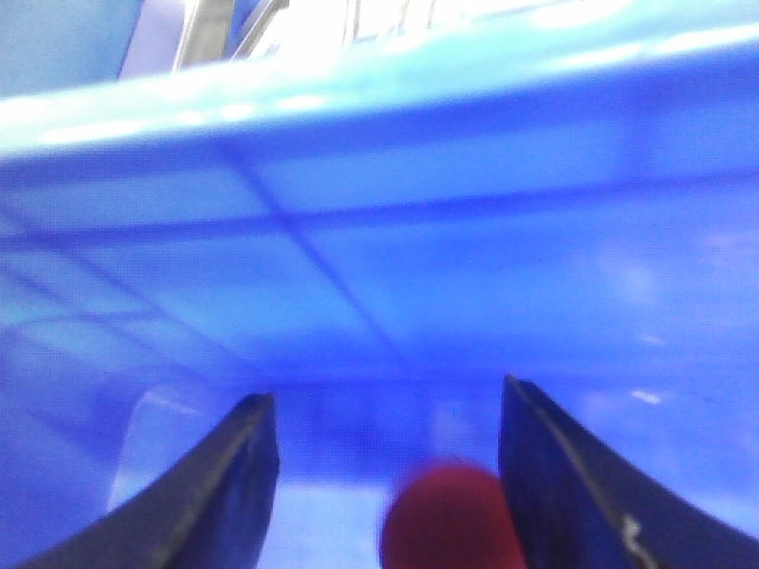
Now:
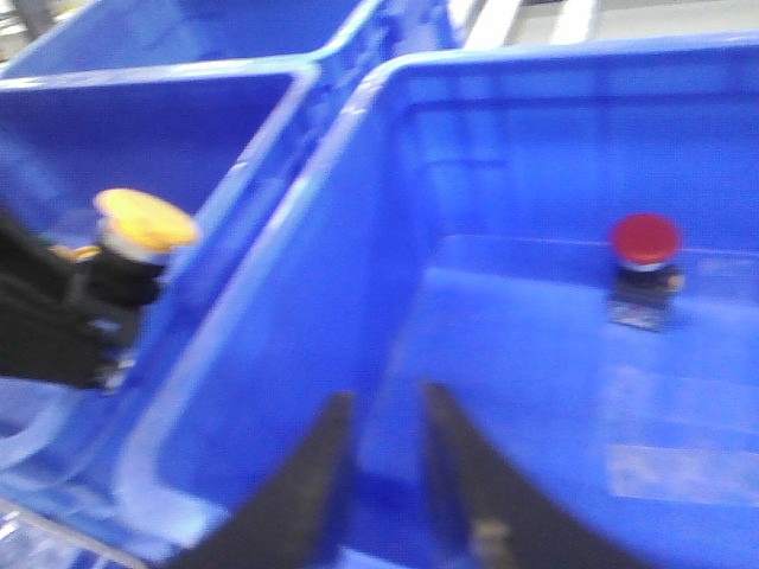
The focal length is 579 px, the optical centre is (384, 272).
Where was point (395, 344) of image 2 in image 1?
out of view
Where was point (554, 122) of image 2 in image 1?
[203, 261]
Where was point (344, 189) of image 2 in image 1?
out of view
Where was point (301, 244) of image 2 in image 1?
out of view
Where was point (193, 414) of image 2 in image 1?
out of view
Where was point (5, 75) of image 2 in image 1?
out of view
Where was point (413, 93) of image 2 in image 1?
out of view
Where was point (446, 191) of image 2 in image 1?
[90, 350]
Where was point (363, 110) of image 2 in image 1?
out of view
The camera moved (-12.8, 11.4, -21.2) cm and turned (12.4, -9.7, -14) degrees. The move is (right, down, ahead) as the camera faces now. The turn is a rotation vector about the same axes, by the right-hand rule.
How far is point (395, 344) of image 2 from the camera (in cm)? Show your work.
Same point in image 1: out of view, so can't triangulate
Depth ~ 40.6 cm
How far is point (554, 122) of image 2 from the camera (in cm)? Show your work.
Same point in image 1: (203, 261)
Lens distortion: small
Without the rotation = (203, 261) rotated by (-12.4, 9.7, 14) degrees = (297, 354)
Disparity in x = 297 - 554 = -257 px
Pixels from centre = 297 - 384 = -87 px
Depth = (focal length * move right - pixels from centre * move ahead) / disparity = (579 * (-12.8) - (-87) * (-21.2)) / (-257) = (-7411.2 - 1844.4) / (-257) = -9255.6 / (-257) = 36.0 cm
